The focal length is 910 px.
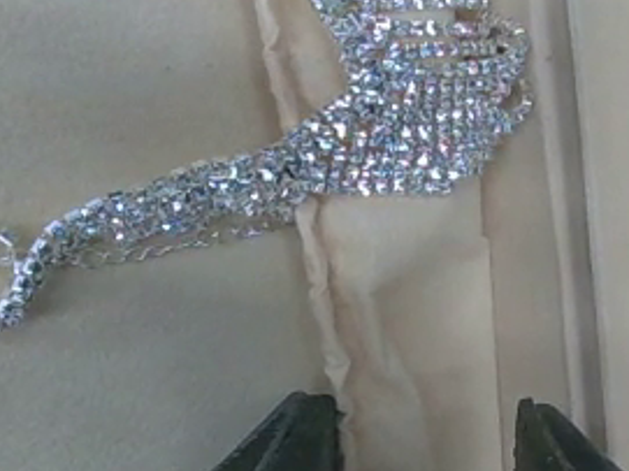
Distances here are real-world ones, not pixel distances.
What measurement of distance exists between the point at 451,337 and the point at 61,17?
86 mm

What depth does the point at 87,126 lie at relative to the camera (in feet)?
0.42

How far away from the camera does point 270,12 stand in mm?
140

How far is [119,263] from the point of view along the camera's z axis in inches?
5.11

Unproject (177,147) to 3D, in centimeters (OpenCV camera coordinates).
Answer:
(-1.9, -1.2, 13.6)

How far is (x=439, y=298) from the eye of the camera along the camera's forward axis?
6.45 inches

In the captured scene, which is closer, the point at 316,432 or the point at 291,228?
the point at 316,432

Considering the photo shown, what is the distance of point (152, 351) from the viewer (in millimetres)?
133

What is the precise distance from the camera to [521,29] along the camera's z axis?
0.16 metres

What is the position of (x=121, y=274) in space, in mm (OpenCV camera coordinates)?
(-26, 6, 130)

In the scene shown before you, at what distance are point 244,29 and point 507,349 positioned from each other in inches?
3.07

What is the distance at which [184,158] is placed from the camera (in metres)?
0.14

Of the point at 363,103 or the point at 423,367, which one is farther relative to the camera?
the point at 423,367

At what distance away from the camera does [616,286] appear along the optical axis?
164 mm

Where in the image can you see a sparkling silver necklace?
[372, 114]

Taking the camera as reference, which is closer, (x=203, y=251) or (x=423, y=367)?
(x=203, y=251)
